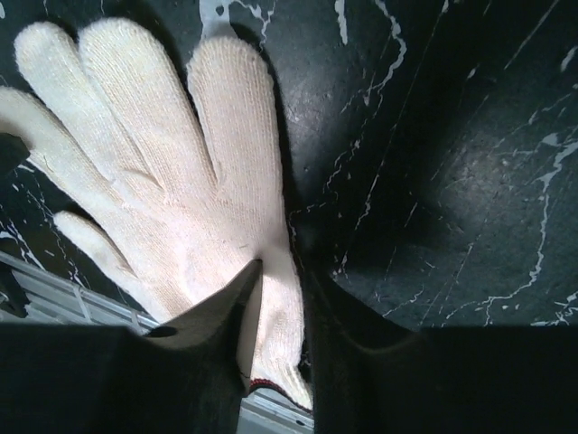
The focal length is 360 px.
If I'm looking through this camera, how far away is point <539, 289> (cm)? 11.9
I want to know how far point <381, 194> is from the camera. Measure in cm. 11.7
Point <56, 63> and point <525, 111>: which one is nearer to the camera? point <525, 111>
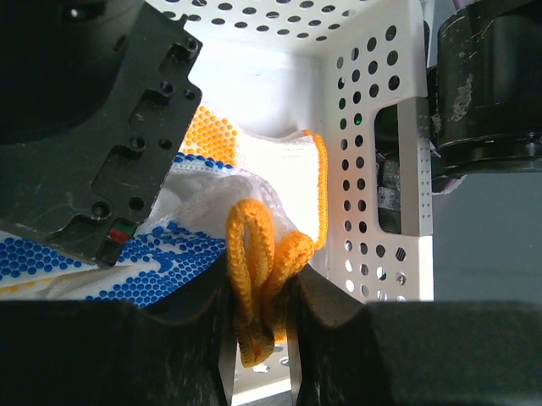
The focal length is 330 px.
If I'm looking through this camera, how far away is point <31, 112> (cm)? 6.5
I want to know how far point <456, 24> is from the camera. Measure in cm. 16.7
Point <279, 59> and point <47, 167>: which one is nearer to the camera? point <47, 167>
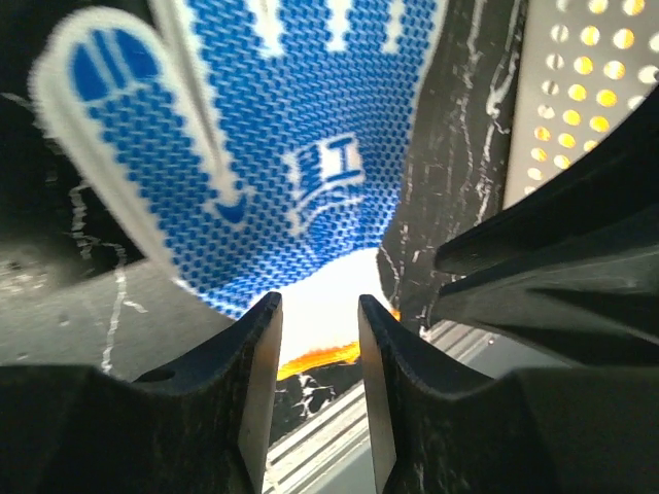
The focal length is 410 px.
If I'm looking through this camera, how far away is point <319, 200> (cm)? 16.6
I want to know how far point <458, 330> is from the camera. Measure in cm. 37.7
Point <78, 258> and point <605, 25>: which one is nearer to the camera? point <78, 258>
